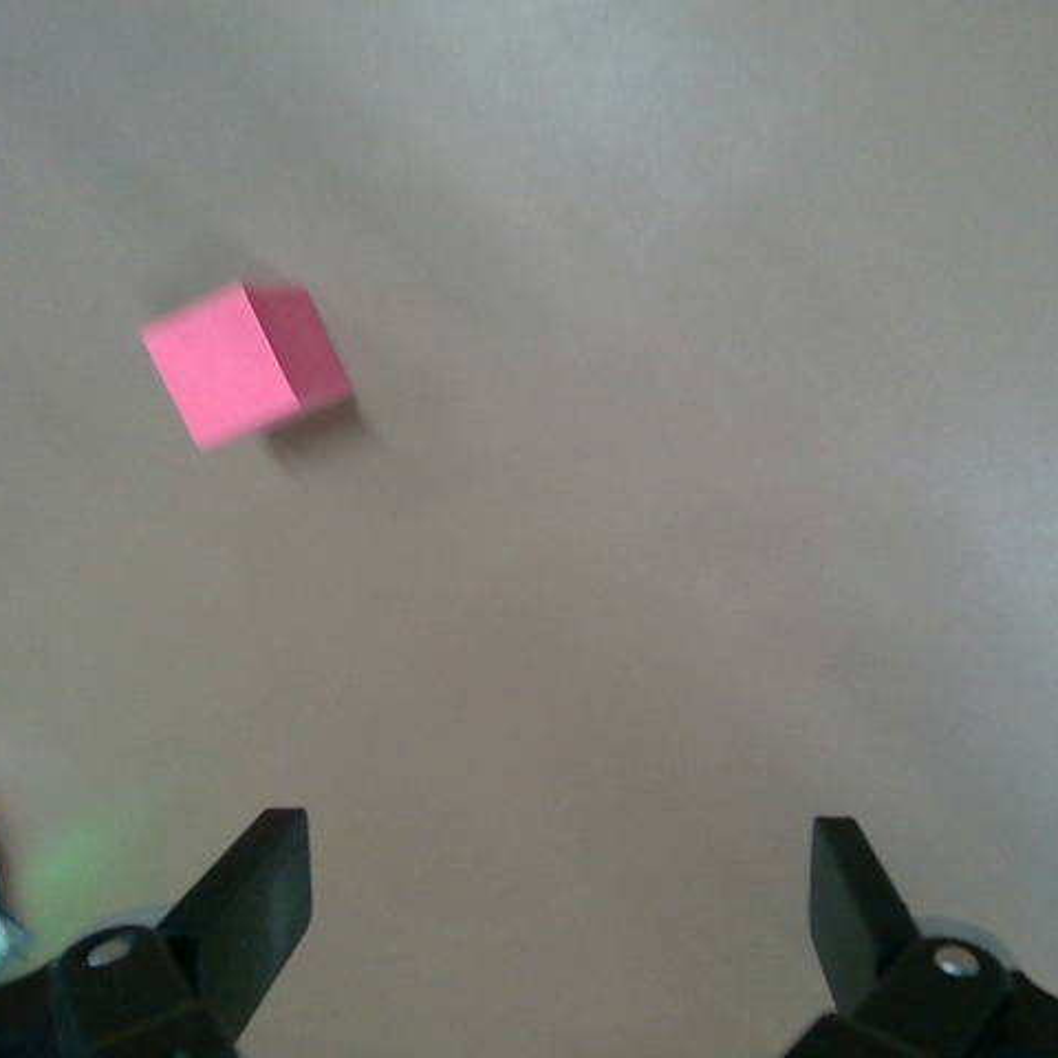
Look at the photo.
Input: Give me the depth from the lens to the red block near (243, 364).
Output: The depth of the red block near (243, 364) is 40.4 cm.
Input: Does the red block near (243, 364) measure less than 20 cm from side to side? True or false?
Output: True
